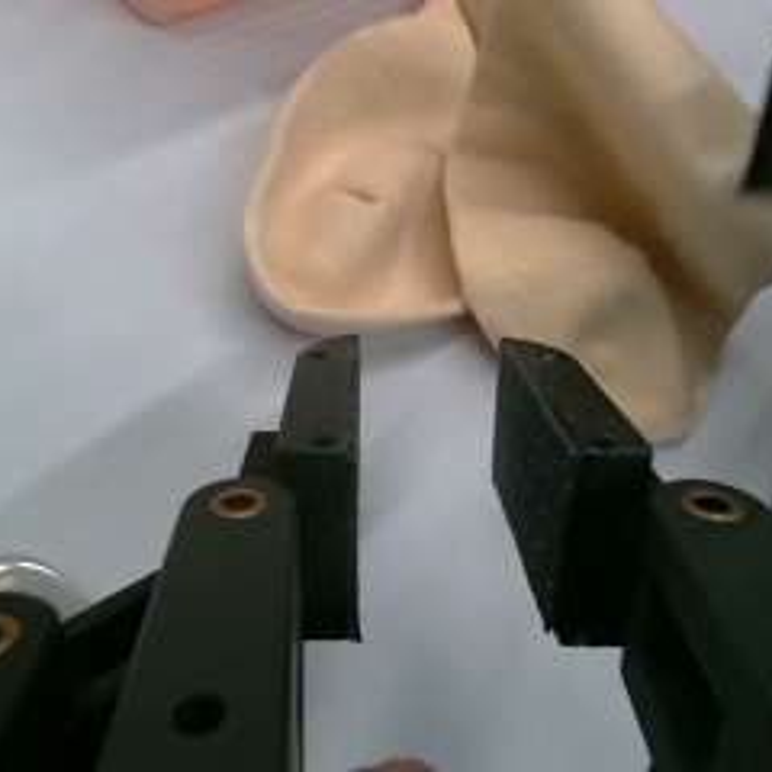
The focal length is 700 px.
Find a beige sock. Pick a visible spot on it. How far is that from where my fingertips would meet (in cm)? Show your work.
Where the fingertips would meet: at (422, 398), depth: about 11.2 cm
Beige sock: at (619, 249), depth: about 16.1 cm
Ahead = object depth - fingertip depth = 16.1 - 11.2 = 4.9 cm
Right of the fingertips: about 5.0 cm
Down from the fingertips: about -3.4 cm
Straight-line distance = sqrt(ahead^2 + right^2 + down^2) = sqrt(4.9^2 + 5.0^2 + (-3.4)^2) = 7.8 cm
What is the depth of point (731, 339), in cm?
18.8
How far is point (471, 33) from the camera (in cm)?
19.7
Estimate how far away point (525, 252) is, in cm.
15.7
